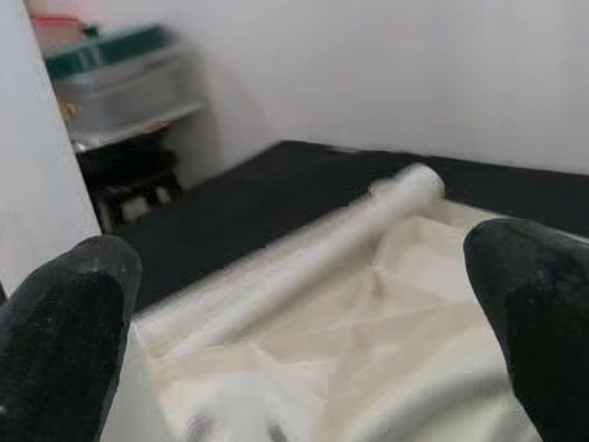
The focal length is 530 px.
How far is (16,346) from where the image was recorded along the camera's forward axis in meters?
0.065

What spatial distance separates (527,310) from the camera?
0.265 feet

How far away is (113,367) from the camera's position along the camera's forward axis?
0.270 ft

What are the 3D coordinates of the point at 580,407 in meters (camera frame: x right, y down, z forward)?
(0.038, 0.025, 0.074)

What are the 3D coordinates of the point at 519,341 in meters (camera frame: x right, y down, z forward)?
(0.034, 0.018, 0.084)

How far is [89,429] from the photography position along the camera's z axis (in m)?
0.073

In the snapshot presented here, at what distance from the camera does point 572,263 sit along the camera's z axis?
3.03 inches

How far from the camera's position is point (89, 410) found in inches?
2.88

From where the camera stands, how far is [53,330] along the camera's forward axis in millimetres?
68

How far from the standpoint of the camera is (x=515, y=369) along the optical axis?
0.283ft

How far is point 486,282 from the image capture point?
0.093 metres
